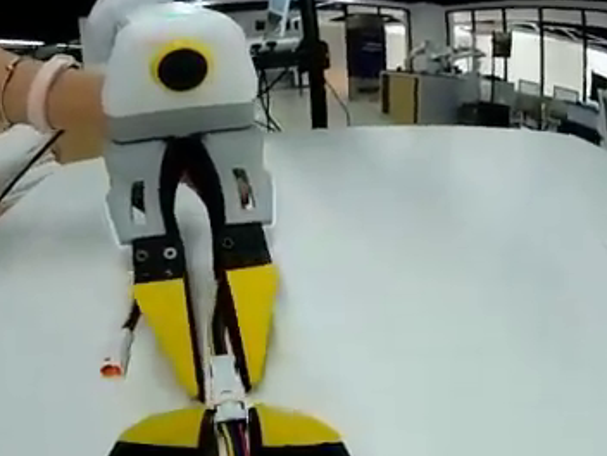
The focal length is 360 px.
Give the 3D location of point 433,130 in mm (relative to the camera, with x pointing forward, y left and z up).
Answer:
(615, -240, 173)

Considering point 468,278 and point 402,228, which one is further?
point 402,228

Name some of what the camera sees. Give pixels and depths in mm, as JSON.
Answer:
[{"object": "white connector", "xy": [225, 386], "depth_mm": 122}]

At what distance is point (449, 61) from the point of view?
4743 mm

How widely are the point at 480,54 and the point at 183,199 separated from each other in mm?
5695

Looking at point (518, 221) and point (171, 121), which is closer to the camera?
point (171, 121)

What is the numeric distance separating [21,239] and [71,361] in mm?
193

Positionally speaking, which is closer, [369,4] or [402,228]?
[402,228]

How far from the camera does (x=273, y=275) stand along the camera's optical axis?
0.146m

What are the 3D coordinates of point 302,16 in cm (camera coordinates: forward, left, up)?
(60.9, -1.8, 39.7)

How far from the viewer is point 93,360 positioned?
139 millimetres

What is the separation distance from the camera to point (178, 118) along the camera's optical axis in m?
0.161

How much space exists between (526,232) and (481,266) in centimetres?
8.7

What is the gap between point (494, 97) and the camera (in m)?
4.551

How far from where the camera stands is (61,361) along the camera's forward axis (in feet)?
0.443

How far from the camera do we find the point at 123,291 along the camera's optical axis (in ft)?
0.623

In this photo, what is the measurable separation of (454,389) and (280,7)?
1.978ft

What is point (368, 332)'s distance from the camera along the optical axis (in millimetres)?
164
